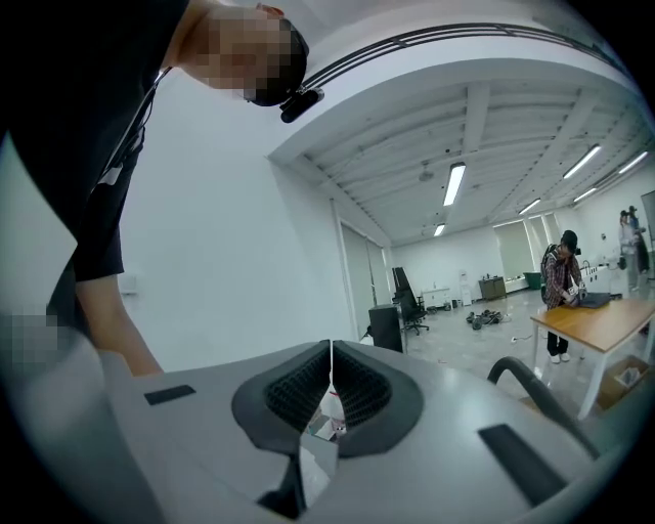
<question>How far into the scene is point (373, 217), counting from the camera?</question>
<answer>Roughly 343 cm from the viewpoint.</answer>
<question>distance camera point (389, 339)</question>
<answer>It's roughly 192 cm from the lens.</answer>
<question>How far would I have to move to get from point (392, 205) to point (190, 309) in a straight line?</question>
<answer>They're about 337 cm apart.</answer>
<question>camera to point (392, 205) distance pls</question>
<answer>Maybe 292 cm.</answer>
